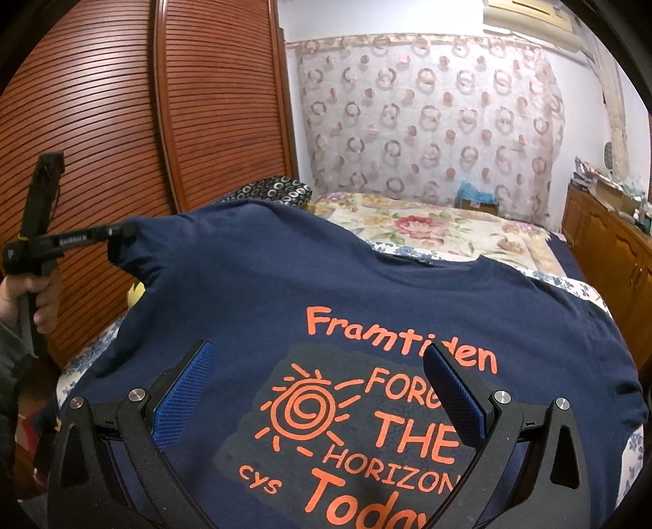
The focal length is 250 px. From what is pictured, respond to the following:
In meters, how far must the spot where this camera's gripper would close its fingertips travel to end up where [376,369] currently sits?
0.089

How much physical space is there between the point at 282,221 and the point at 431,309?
225 mm

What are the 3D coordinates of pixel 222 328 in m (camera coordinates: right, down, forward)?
(-0.096, 0.058, 0.235)

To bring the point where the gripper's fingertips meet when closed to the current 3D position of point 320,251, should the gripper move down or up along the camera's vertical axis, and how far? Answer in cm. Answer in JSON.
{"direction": "up", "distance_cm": 6.1}

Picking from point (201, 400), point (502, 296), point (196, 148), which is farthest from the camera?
point (196, 148)

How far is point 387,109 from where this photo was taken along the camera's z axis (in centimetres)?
162.2

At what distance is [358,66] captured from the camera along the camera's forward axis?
1496 mm

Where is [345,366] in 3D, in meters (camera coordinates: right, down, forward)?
(0.022, 0.080, 0.197)

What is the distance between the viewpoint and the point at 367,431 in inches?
5.70

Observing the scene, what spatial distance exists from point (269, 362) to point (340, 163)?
82.70 inches

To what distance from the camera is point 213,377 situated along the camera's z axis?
0.622 ft

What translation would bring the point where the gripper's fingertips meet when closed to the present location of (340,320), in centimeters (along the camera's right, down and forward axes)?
(2.0, 1.3, 11.5)

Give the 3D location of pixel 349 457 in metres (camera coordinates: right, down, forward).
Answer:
(0.020, 0.122, 0.129)

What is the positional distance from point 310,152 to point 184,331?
2.180 metres

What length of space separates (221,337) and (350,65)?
2.169 meters

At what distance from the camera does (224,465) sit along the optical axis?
123 millimetres

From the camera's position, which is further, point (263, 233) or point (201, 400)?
point (263, 233)

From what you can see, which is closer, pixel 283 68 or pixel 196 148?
pixel 196 148

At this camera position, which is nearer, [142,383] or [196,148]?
[142,383]

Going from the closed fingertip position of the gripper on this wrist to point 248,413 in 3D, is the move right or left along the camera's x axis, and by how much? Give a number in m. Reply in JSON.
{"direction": "left", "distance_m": 0.054}

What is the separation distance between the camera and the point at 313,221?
0.349m

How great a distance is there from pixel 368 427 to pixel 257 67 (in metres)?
1.307

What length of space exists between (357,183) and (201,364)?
2.160m

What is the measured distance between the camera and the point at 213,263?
268 millimetres

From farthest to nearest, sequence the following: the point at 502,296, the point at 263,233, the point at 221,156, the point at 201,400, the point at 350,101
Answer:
the point at 350,101
the point at 221,156
the point at 263,233
the point at 502,296
the point at 201,400

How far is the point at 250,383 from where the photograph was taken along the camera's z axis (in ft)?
0.611

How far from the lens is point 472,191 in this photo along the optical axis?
1.598m
